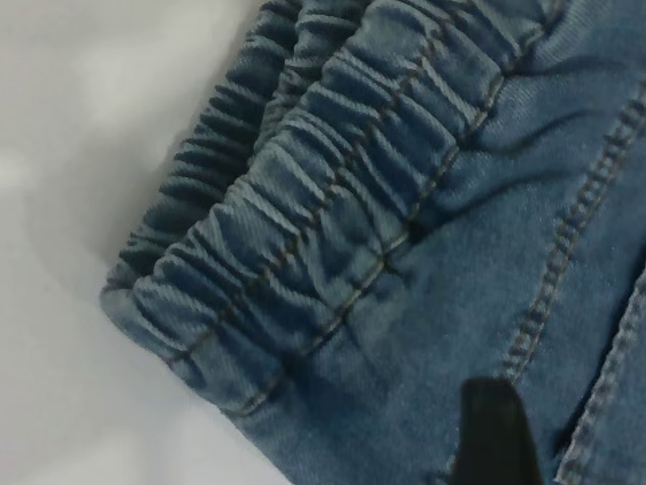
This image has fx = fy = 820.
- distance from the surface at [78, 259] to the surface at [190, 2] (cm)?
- About 7.7 centimeters.
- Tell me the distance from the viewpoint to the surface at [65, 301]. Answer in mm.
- Around 235 millimeters.
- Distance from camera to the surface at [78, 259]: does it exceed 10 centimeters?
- yes
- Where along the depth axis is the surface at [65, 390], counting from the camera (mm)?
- Depth: 238 millimeters.
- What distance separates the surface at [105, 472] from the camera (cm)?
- The surface at [105, 472] sits about 24.5 centimeters away.
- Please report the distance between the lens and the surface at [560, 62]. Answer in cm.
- It's roughly 23.1 centimeters from the lens.
